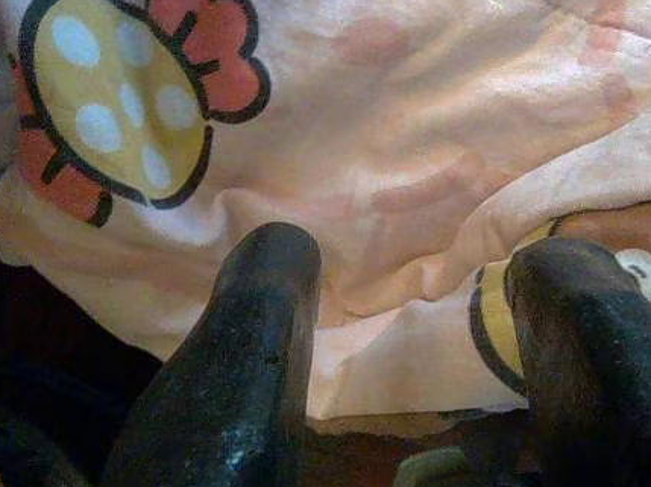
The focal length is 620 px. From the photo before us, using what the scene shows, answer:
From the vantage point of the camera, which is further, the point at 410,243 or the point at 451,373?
the point at 410,243

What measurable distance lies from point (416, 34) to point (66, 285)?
14.0 centimetres

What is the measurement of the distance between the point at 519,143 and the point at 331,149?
0.193 feet

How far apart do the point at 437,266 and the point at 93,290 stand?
0.114 meters

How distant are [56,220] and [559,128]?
0.159 metres

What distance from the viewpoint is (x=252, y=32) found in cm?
19.3

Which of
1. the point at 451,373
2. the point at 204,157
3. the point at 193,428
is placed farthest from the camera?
the point at 204,157

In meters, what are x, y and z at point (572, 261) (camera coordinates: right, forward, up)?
(0.036, 0.087, -0.003)

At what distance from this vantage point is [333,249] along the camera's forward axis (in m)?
0.203

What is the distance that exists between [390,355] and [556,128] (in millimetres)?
84

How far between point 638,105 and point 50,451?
296 mm

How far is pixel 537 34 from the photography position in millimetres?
179

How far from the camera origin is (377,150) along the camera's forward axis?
0.193 metres

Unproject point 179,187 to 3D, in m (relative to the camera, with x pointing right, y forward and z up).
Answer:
(-0.050, 0.213, 0.019)

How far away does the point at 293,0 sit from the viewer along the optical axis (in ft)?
0.617

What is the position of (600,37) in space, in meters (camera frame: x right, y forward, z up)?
(0.082, 0.175, 0.062)

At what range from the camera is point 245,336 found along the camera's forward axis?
0.068 m

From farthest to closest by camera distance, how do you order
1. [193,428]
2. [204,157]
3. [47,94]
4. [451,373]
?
[204,157]
[47,94]
[451,373]
[193,428]

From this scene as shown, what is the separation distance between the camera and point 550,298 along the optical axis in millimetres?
82

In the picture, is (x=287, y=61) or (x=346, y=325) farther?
(x=346, y=325)

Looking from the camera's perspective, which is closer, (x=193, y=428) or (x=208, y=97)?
(x=193, y=428)

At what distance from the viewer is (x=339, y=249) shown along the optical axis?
0.204 meters

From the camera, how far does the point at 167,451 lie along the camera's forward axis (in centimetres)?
5.8
